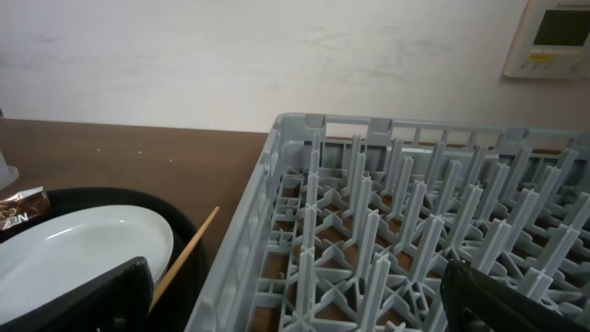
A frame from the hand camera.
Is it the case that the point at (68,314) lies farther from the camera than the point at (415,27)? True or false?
False.
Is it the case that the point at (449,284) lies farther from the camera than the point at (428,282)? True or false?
False.
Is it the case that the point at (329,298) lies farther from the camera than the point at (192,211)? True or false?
False.
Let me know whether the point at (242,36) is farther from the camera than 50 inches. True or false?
False.
